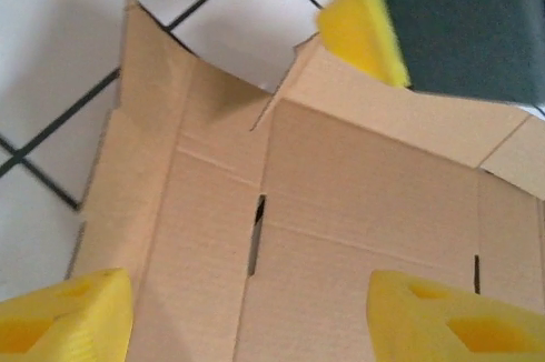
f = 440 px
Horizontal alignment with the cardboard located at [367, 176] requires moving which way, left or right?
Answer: right
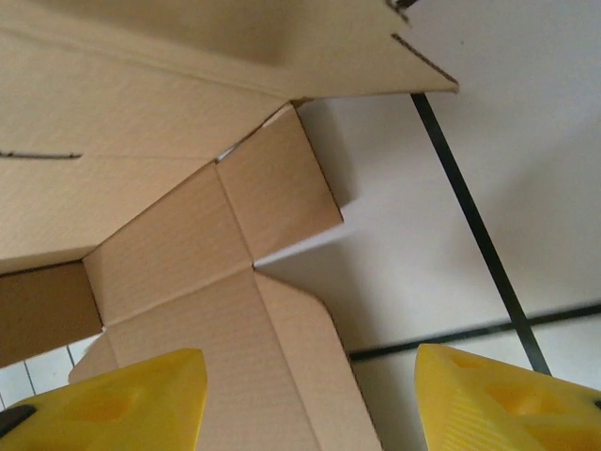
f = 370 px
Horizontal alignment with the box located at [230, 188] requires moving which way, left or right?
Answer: left
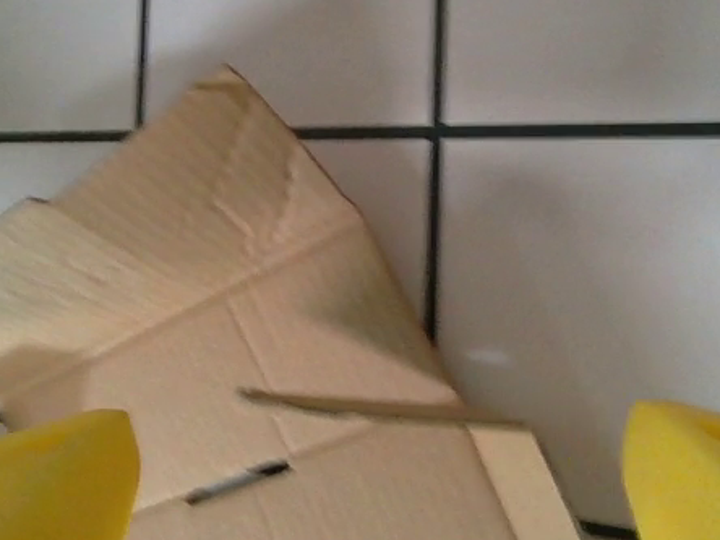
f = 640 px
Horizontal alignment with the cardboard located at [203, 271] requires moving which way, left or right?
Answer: left
